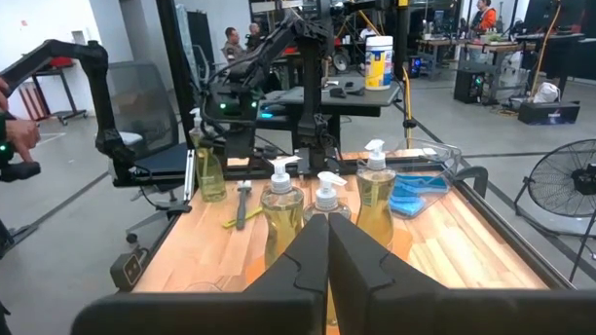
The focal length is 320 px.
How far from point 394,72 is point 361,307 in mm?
1589

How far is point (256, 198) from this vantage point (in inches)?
33.83

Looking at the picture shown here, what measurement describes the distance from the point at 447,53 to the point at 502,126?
287.6 cm

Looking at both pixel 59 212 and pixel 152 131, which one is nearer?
pixel 152 131

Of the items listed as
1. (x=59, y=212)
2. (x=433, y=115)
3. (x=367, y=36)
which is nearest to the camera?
(x=367, y=36)

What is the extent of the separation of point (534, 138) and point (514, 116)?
2.906 ft

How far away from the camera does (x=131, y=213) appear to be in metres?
2.44

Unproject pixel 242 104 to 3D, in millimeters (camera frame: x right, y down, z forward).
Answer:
(-117, -133, 672)

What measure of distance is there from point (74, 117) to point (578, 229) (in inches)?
262.76

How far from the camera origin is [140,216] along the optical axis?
93.97 inches

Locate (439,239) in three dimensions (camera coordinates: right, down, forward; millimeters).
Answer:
(295, 149, 651)

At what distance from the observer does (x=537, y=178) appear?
1.95 meters

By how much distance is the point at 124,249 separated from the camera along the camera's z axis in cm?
201.5

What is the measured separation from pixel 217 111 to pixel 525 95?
5022 mm

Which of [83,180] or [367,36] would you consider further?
[83,180]

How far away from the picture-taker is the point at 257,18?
18.452 feet

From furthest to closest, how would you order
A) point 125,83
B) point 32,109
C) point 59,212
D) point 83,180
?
point 32,109 > point 83,180 > point 59,212 > point 125,83

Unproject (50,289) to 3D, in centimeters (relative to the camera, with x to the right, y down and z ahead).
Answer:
(-138.1, 68.1, 172.9)

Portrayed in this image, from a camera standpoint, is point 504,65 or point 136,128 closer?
point 136,128

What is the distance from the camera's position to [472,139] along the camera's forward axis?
11.540 ft

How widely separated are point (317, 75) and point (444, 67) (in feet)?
20.64

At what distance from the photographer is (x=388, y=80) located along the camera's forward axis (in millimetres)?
1360

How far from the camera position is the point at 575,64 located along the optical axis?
4362 millimetres
